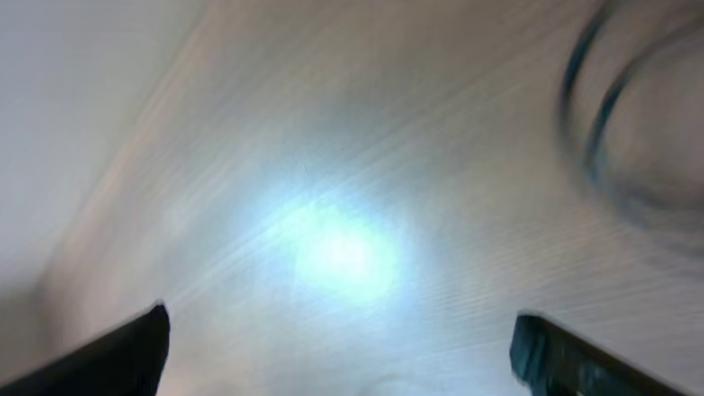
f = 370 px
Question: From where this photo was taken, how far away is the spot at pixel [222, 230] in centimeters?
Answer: 43 centimeters

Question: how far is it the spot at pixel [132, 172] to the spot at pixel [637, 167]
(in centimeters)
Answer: 59 centimeters

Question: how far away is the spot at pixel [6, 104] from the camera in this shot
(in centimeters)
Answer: 39 centimeters

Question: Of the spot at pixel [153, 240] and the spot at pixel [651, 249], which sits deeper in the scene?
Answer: the spot at pixel [153, 240]

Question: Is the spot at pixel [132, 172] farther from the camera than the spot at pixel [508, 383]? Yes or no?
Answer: yes

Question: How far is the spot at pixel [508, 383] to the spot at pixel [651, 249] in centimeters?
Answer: 13 centimeters

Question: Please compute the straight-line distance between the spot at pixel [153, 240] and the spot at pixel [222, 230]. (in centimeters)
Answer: 17 centimeters

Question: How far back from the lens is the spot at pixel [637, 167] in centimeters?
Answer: 21 centimeters

